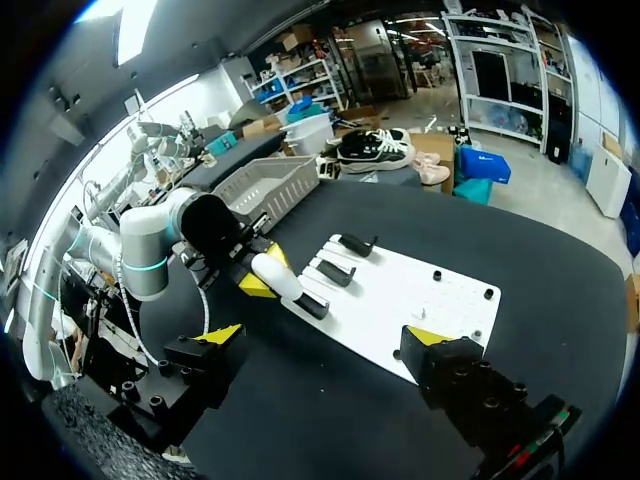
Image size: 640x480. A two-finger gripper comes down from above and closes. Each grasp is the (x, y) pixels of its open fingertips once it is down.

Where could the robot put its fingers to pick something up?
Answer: [[331, 289], [346, 267]]

